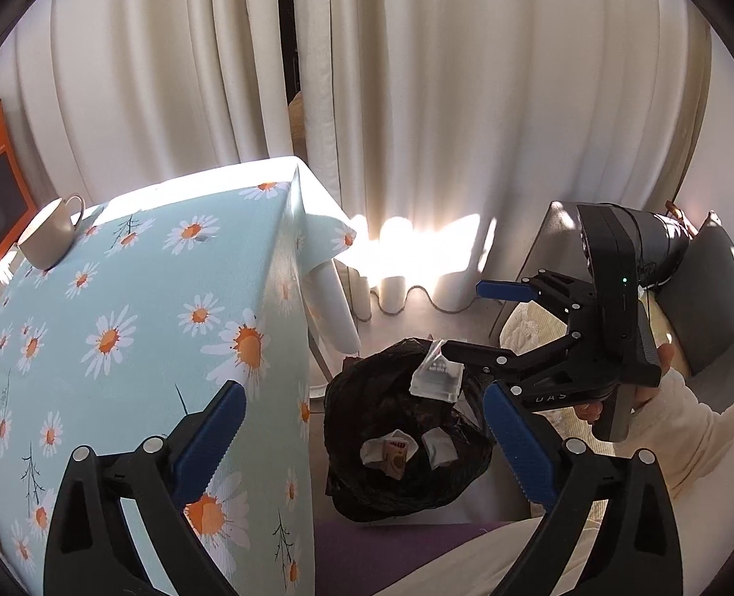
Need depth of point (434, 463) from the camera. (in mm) Point (434, 463) sits about 439 mm away.
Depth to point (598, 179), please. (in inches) 26.0 in, roughly.
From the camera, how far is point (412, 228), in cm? Close to 85.3 cm.
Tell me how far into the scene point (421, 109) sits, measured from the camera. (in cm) About 60.8 cm.
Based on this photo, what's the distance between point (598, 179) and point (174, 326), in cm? About 106.0 cm, straight-line.
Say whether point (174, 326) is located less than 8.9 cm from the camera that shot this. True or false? False
